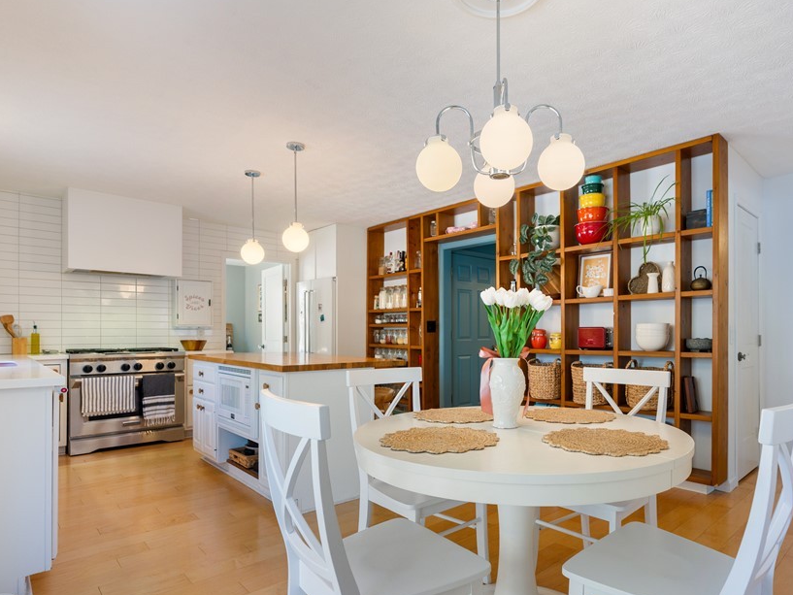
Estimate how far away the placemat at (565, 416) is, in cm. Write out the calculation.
Edge pixels: (525, 414), (616, 417)
Actual size ≈ 39.7 cm
Size in the image = √((616 - 525)² + (417 - 414)²) = 91 px
Focal length ≈ 470 px
Depth = focal length × actual size / size in the image = 470 × 39.7 / 91 = 205.0 cm
